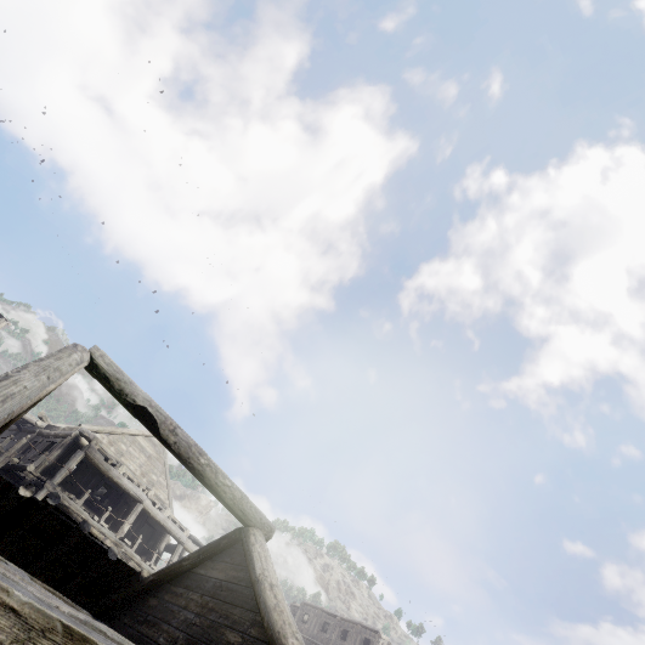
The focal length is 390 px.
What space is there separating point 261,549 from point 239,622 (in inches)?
48.0

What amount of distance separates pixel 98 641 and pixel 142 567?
22.9 meters

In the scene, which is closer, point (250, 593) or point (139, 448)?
point (250, 593)

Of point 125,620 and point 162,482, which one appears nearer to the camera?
point 125,620

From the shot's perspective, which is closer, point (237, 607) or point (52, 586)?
point (237, 607)

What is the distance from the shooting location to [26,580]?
5016mm

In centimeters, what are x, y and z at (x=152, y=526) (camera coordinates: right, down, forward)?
(-1061, 1273, 2314)

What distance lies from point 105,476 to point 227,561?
1786cm

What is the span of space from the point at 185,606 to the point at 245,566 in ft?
4.56

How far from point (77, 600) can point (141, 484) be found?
1372 centimetres

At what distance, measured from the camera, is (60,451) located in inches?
751

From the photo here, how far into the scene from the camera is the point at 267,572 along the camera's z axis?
6160mm

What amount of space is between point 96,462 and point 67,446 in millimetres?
2106

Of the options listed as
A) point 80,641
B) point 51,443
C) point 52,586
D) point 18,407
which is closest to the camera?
point 80,641

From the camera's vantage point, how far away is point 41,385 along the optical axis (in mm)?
4365

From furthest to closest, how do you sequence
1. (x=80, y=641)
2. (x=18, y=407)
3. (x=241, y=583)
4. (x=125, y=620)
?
1. (x=125, y=620)
2. (x=241, y=583)
3. (x=18, y=407)
4. (x=80, y=641)

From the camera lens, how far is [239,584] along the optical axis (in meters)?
6.40

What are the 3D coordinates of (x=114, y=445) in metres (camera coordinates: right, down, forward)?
(-12.33, 7.33, 22.10)

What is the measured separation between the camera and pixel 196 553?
7.68 metres

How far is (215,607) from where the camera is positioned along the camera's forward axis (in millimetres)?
6271

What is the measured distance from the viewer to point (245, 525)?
7.52 metres

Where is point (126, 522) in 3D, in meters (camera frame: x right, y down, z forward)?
(-10.30, 10.57, 19.49)

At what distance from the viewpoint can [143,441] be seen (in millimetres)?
23581
